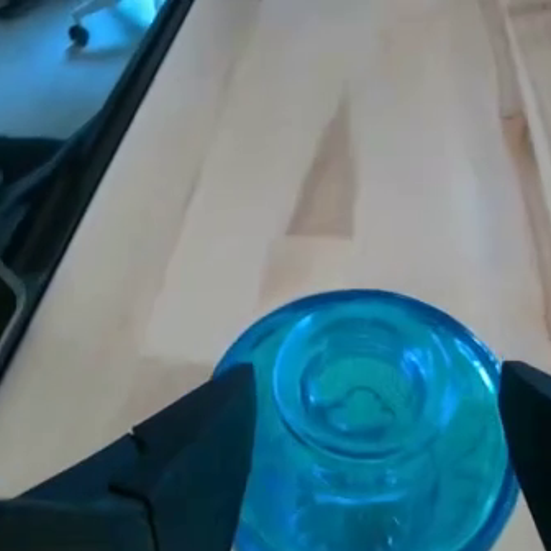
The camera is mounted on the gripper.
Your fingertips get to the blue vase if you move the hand 0.0 in to the right, 0.8 in down and 0.3 in back.
